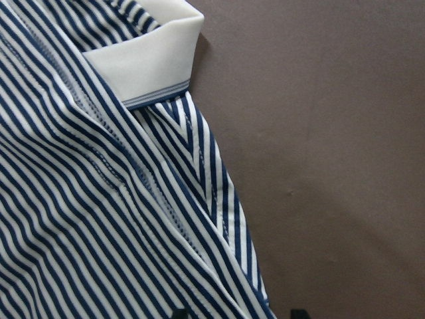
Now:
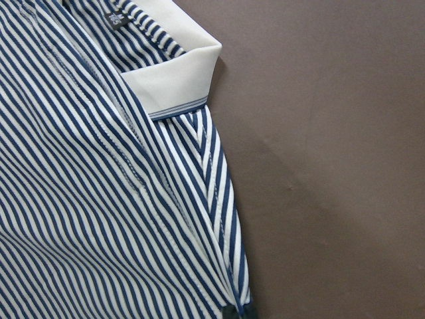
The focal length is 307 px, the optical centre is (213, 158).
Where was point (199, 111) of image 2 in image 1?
[179, 99]
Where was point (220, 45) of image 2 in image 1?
[201, 16]
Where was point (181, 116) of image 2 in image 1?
[157, 105]
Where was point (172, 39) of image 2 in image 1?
[143, 10]
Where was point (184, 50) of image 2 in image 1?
[159, 24]
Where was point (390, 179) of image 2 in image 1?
[408, 180]
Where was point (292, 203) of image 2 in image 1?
[292, 210]
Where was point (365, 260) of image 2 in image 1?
[380, 278]
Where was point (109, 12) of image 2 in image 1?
out of view
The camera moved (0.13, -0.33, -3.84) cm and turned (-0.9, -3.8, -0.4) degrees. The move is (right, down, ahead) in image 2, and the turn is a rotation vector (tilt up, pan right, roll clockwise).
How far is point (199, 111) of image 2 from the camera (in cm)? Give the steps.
Same point in image 1: (179, 99)
Lens distortion: small
Without the rotation = (179, 99) rotated by (0.9, 3.8, 0.4) degrees = (200, 94)
Parallax in y = 94 - 111 = -17 px
Pixels from centre = 94 - 158 = -64 px
Depth = (focal length * move down - pixels from centre * move ahead) / parallax = (307 * (-0.33) - (-64) * (-3.84)) / (-17) = (-101.31 - 245.76) / (-17) = -347.07 / (-17) = 20.4 cm
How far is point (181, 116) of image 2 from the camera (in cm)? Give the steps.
Same point in image 1: (157, 105)
Lens distortion: small
Without the rotation = (157, 105) rotated by (0.9, 3.8, 0.4) degrees = (178, 100)
Parallax in y = 100 - 116 = -16 px
Pixels from centre = 100 - 158 = -58 px
Depth = (focal length * move down - pixels from centre * move ahead) / parallax = (307 * (-0.33) - (-58) * (-3.84)) / (-16) = (-101.31 - 222.72) / (-16) = -324.03 / (-16) = 20.3 cm
